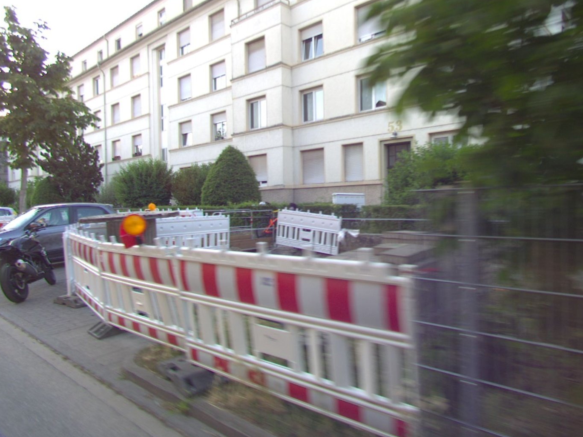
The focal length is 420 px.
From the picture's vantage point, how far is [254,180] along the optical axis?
17.9 meters

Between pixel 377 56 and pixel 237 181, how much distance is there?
16.1 metres

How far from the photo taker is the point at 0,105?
11268mm

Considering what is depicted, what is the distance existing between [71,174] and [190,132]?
1196 centimetres

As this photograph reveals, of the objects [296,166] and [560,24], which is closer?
[560,24]

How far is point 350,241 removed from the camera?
10499 millimetres

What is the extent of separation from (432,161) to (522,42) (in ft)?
32.7

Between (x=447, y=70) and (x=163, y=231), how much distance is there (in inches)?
351

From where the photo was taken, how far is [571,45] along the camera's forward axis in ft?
4.98

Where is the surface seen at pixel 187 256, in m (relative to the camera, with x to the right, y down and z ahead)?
(-2.39, 0.84, 9.95)

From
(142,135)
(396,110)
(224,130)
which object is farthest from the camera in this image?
(142,135)

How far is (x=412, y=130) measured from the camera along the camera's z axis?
1696 centimetres

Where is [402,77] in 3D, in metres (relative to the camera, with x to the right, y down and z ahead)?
(0.46, -0.56, 1.71)

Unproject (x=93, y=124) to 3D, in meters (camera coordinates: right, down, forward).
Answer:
(-5.67, -2.65, 12.52)

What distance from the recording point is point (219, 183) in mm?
17385

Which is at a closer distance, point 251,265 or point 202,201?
point 251,265

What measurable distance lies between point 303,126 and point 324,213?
10602 millimetres

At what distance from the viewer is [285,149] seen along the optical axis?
21454 millimetres

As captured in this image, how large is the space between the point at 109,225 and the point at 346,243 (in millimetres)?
5381

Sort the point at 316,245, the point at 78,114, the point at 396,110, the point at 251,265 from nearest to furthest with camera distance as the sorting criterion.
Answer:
the point at 396,110
the point at 251,265
the point at 316,245
the point at 78,114

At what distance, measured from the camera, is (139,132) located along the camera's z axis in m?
33.4

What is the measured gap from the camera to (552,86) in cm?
160

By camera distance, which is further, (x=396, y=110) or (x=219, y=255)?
(x=219, y=255)
